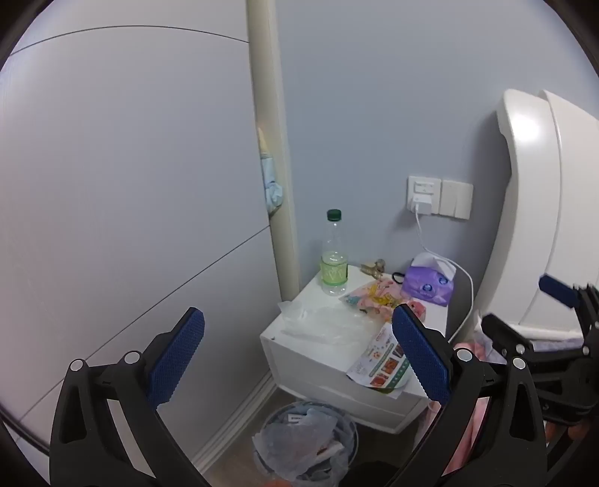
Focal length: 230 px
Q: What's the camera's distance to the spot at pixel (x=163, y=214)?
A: 38.4 centimetres
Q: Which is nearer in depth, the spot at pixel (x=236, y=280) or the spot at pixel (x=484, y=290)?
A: the spot at pixel (x=484, y=290)
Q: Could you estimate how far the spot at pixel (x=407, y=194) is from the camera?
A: 51.5 centimetres
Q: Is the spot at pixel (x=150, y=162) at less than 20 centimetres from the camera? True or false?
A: false
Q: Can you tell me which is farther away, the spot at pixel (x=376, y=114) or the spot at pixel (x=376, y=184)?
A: the spot at pixel (x=376, y=184)
